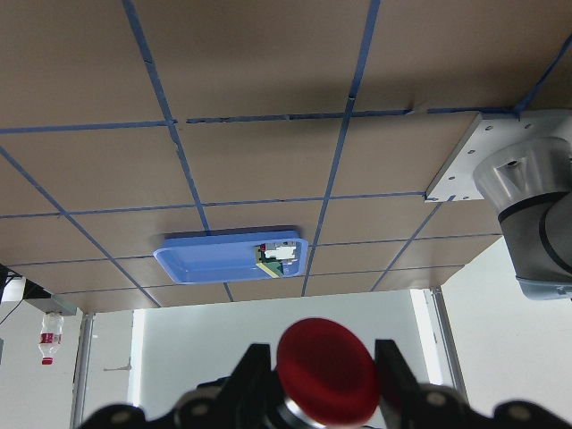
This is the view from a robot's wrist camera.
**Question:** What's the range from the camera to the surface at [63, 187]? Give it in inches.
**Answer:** Along the camera's viewing axis, the surface at [63, 187] is 26.3 in out.

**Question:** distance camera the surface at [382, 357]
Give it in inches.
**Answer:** From where the picture was taken, the surface at [382, 357] is about 5.5 in away.

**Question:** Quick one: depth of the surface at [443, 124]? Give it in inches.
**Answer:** As far as I can tell, the surface at [443, 124] is 24.0 in from the camera.

